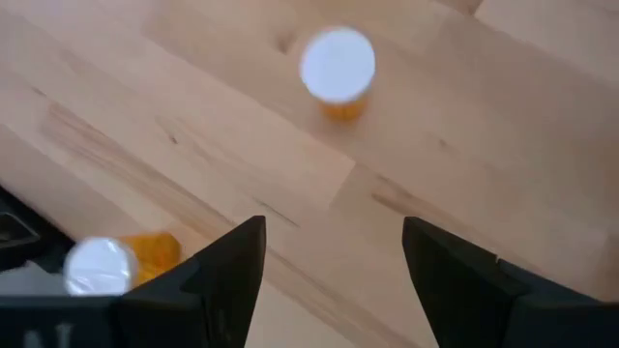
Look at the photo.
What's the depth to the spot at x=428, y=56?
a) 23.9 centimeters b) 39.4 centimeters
a) 23.9 centimeters
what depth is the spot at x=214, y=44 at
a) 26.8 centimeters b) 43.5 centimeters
a) 26.8 centimeters
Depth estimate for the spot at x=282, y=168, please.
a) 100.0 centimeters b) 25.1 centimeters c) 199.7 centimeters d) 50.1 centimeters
b) 25.1 centimeters
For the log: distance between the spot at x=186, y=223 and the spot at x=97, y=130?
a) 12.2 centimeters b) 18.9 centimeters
a) 12.2 centimeters
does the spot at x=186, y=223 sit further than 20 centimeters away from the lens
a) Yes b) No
a) Yes
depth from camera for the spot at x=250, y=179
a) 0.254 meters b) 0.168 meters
a) 0.254 meters
